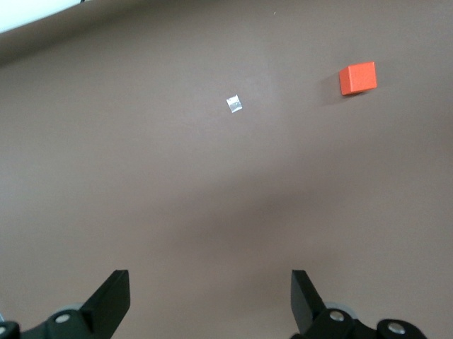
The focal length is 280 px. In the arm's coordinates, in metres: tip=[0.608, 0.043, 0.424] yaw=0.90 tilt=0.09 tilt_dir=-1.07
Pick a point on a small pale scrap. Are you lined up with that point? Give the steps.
Small pale scrap: pixel (235, 105)
Going straight down, the gripper lands at: (230, 168)
Gap right in the image ≈ 0.012 m
Gap up in the image ≈ 0.131 m
Image right, in the arm's axes = (cos(yaw), sin(yaw)) = (cos(0.90), sin(0.90)) = (0.622, 0.783)
Image up, in the arm's axes = (-sin(yaw), cos(yaw)) = (-0.783, 0.622)
Move = gap right · image right + gap up · image up = 0.012 · (0.622, 0.783) + 0.131 · (-0.783, 0.622) = (-0.095, 0.091) m
Target = tip + move = (0.608, 0.043) + (-0.095, 0.091) = (0.513, 0.134) m
Distance to move = √((-0.095)² + 0.091²) = 0.132 m
Lined up (within 0.02 m)? 0.132 ≥ 0.02, so no
